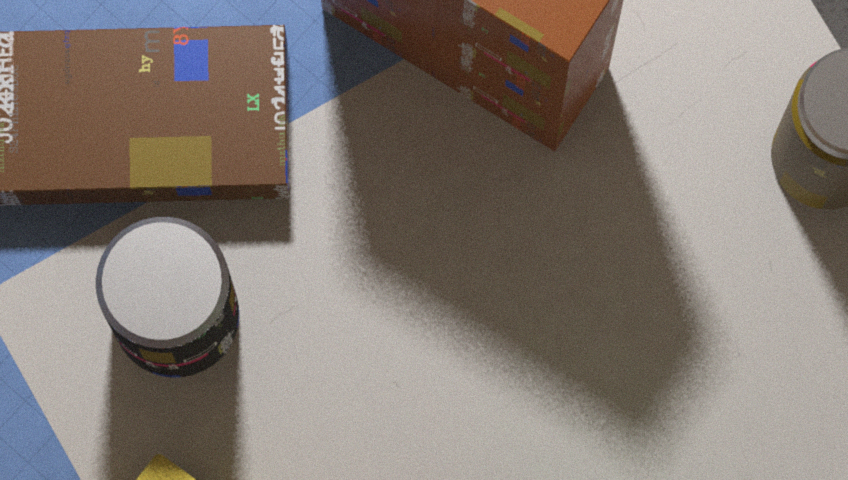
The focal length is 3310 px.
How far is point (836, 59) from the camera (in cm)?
182.0
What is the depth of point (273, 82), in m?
1.92
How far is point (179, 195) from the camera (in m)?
1.93
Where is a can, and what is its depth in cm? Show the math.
Location: (168, 296)
Edges: (110, 326), (227, 267)
Size in pixels = √((227 - 110)² + (326 - 267)²) = 131 px
Actual size ≈ 7.2 cm
Distance from the camera = focal length · actual size / size in pixels = 3310 · 7.2 / 131 = 181.9 cm
